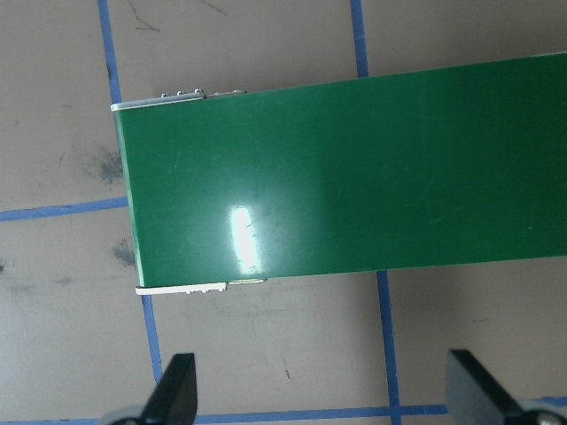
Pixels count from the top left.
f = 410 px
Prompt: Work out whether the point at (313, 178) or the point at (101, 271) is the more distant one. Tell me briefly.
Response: The more distant is the point at (101, 271).

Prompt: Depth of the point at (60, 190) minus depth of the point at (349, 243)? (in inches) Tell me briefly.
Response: It's 3.6 in deeper.

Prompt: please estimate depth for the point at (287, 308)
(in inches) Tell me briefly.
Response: I'd estimate 16.1 in.

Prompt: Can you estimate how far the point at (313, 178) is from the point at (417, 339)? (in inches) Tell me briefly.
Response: Somewhere around 7.7 in.

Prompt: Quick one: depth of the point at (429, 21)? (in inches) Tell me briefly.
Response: Its depth is about 14.5 in.

